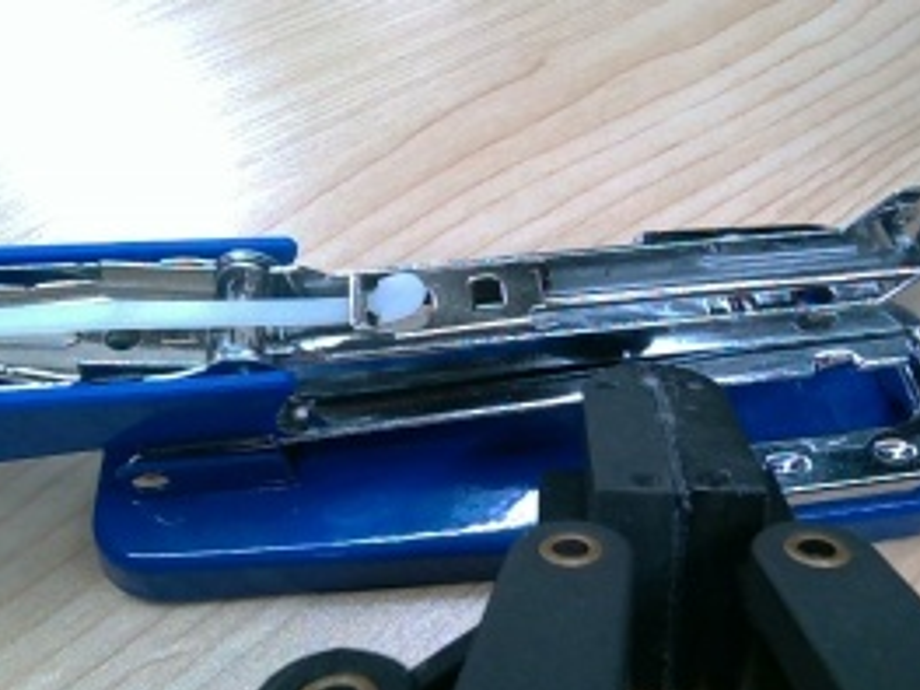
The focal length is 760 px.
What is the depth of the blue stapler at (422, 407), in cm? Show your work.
Real size ≈ 4.3 cm
Opposite edges: (414, 268), (432, 579)
Apparent size = sqrt((432 - 414)^2 + (579 - 268)^2) = 312 px
Depth = focal length * real size / apparent size = 760 * 4.3 / 312 = 10.5 cm
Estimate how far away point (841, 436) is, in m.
0.11
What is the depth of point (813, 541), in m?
0.07
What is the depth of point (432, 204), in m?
0.16
